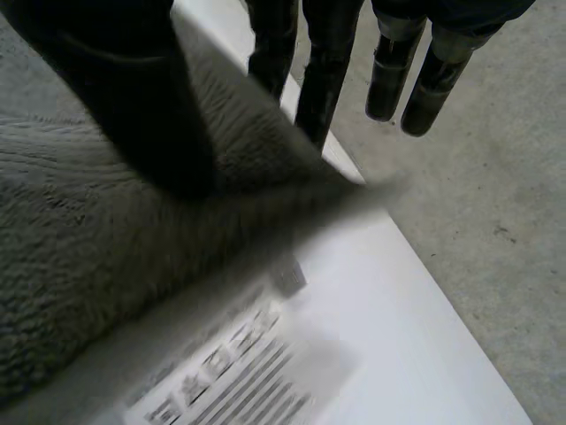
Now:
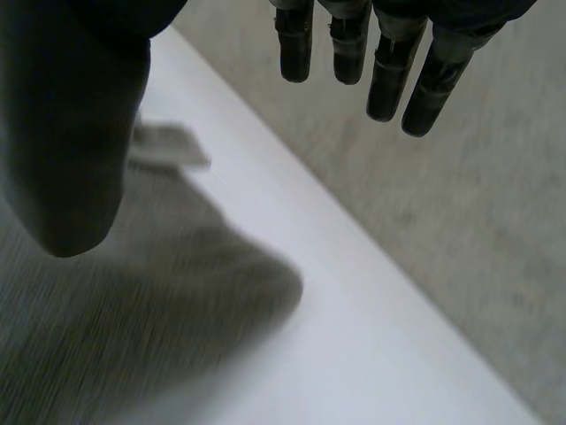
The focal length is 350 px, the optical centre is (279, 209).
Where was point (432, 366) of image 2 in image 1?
[384, 287]
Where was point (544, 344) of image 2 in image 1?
[520, 285]
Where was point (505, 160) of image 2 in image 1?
[517, 55]
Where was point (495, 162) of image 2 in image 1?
[505, 58]
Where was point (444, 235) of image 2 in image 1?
[427, 148]
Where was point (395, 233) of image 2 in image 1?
[371, 143]
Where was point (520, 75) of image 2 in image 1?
out of view
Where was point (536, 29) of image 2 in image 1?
out of view
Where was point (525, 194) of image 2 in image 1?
[534, 99]
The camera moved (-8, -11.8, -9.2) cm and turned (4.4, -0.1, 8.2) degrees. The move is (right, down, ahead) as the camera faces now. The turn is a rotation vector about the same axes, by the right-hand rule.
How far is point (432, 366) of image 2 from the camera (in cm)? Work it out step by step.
In image 1: (384, 287)
Lens distortion: small
With the camera's turn undone = (384, 287) rotated by (-4.4, 0.1, -8.2) degrees = (399, 299)
Shift in y = 299 - 366 = -67 px
Pixels from centre = 299 - 209 = 90 px
Depth = (focal length * move down - pixels from centre * move ahead) / shift = (350 * (-11.8) - 90 * (-9.2)) / (-67) = (-4130 - (-828)) / (-67) = -3302 / (-67) = 49.3 cm
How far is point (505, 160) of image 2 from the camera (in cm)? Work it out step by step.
In image 1: (517, 55)
Lens distortion: small
With the camera's turn undone = (517, 55) rotated by (-4.4, 0.1, -8.2) degrees = (488, 55)
Shift in y = 55 - 160 = -105 px
Pixels from centre = 55 - 209 = -154 px
Depth = (focal length * move down - pixels from centre * move ahead) / shift = (350 * (-11.8) - (-154) * (-9.2)) / (-105) = (-4130 - 1416.8) / (-105) = -5546.8 / (-105) = 52.8 cm
